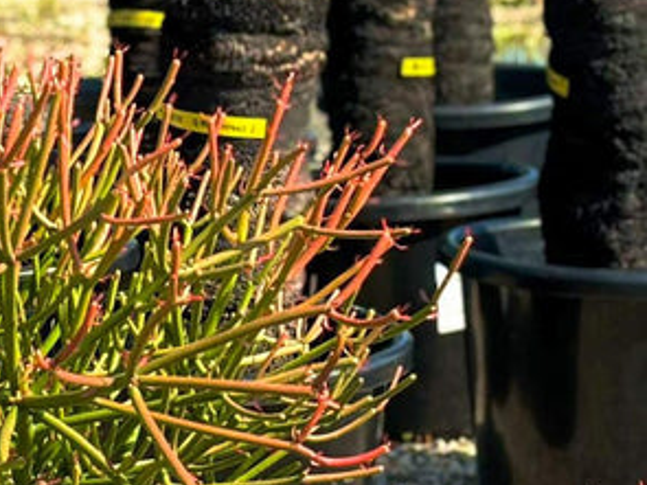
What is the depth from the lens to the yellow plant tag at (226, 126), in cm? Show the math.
Edges: (169, 120), (266, 131)
Actual size across the line of sight ≈ 21.7 cm
Size in the image = √((266 − 169)² + (131 − 120)²) = 98 px
Focal length ≈ 1900 px
Depth = focal length × actual size / size in the image = 1900 × 21.7 / 98 = 420.7 cm
